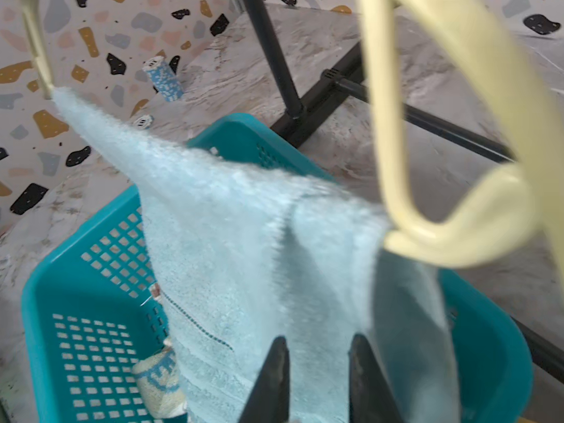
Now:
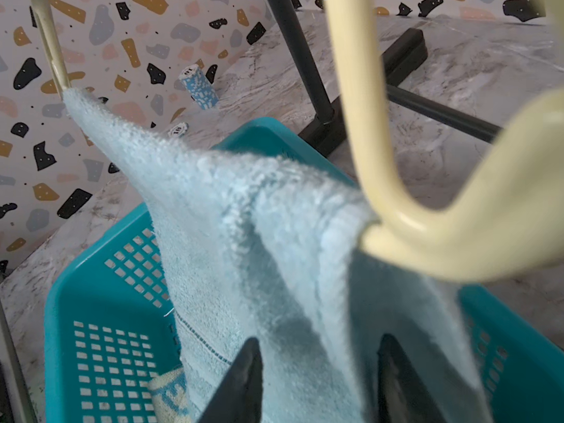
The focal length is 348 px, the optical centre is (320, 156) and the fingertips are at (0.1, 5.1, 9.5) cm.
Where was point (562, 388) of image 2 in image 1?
[499, 335]
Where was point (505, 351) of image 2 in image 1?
[455, 312]
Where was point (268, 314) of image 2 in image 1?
[288, 295]
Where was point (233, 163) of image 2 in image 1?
[271, 180]
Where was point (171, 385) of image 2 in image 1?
[156, 368]
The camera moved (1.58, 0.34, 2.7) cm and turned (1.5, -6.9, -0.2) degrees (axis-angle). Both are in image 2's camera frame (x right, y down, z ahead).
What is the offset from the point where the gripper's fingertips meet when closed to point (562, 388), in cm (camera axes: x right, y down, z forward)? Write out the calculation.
Same point in image 1: (499, 335)
Lens distortion: small
With the camera's turn undone = (499, 335) rotated by (-1.5, 6.9, 0.2) degrees = (558, 361)
Parallax in y = 361 - 388 = -27 px
Pixels from centre = 361 - 156 = 205 px
Depth = (focal length · move down - pixels from centre · move ahead) / parallax = (348 · 0.34 - 205 · 2.7) / (-27) = (118.32 - 553.5) / (-27) = -435.18 / (-27) = 16.1 cm
Right of the camera ≈ 11.3 cm
Down from the camera ≈ 10.0 cm
Offset = (right, down, depth) - fingertips = (11.3, 10.0, 16.1) - (0.1, 5.1, 9.5) = (11.2, 4.9, 6.6) cm
Between the fingers? no
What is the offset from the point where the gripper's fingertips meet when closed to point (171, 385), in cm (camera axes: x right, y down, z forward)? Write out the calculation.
Same point in image 1: (156, 368)
Lens distortion: small
With the camera's turn undone = (156, 368) rotated by (-1.5, 6.9, 0.2) degrees = (202, 370)
Parallax in x = 202 - 171 = 31 px
Pixels from centre = 202 - 320 = -118 px
Depth = (focal length · move right - pixels from centre · move ahead) / parallax = (348 · 1.58 - (-118) · 2.7) / 31 = (549.84 - (-318.6)) / 31 = 868.44 / 31 = 28.0 cm
Right of the camera ≈ -12.0 cm
Down from the camera ≈ 17.2 cm
Offset = (right, down, depth) - fingertips = (-12.0, 17.2, 28.0) - (0.1, 5.1, 9.5) = (-12.1, 12.1, 18.5) cm
Between the fingers? no
